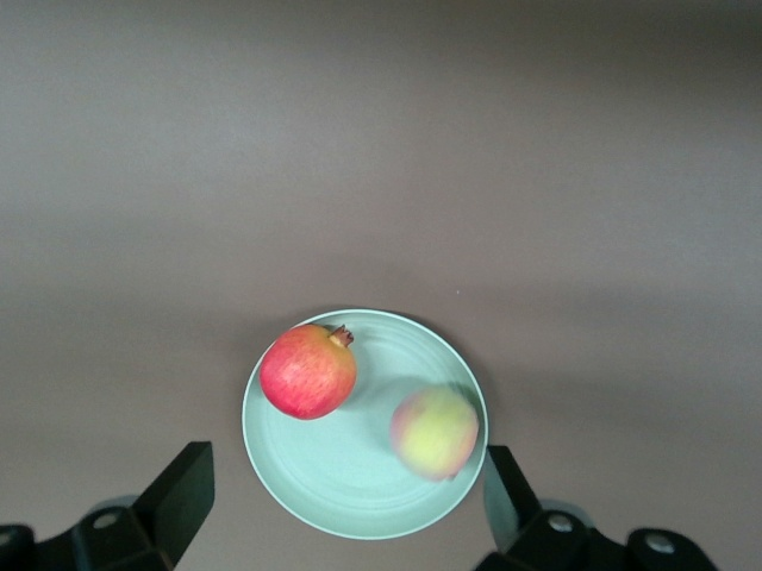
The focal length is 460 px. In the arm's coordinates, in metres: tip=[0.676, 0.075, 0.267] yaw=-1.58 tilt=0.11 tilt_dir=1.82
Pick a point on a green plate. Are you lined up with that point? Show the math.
Green plate: at (331, 469)
Where the gripper would land: (398, 315)
Offset right in the image: about -0.068 m
Offset up in the image: about -0.158 m
Image right, in the arm's axes = (cos(yaw), sin(yaw)) = (cos(-1.58), sin(-1.58)) = (-0.009, -1.000)
Image up, in the arm's axes = (-sin(yaw), cos(yaw)) = (1.000, -0.009)
Move = offset right * image right + offset up * image up = -0.068 * (-0.009, -1.000) + (-0.158) * (1.000, -0.009) = (-0.157, 0.069) m
New position = tip + move = (0.676, 0.075) + (-0.157, 0.069) = (0.519, 0.144) m
Distance to move = sqrt((-0.157)^2 + 0.069^2) = 0.171 m
Lined up (within 0.02 m)? 0.171 >= 0.02, so no
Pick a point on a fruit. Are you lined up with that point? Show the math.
Fruit: at (307, 371)
Where the gripper would land: (398, 315)
Offset right in the image: about -0.070 m
Offset up in the image: about -0.037 m
Image right, in the arm's axes = (cos(yaw), sin(yaw)) = (cos(-1.58), sin(-1.58)) = (-0.009, -1.000)
Image up, in the arm's axes = (-sin(yaw), cos(yaw)) = (1.000, -0.009)
Move = offset right * image right + offset up * image up = -0.070 * (-0.009, -1.000) + (-0.037) * (1.000, -0.009) = (-0.036, 0.070) m
New position = tip + move = (0.676, 0.075) + (-0.036, 0.070) = (0.640, 0.145) m
Distance to move = sqrt((-0.036)^2 + 0.070^2) = 0.079 m
Lined up (within 0.02 m)? 0.079 >= 0.02, so no
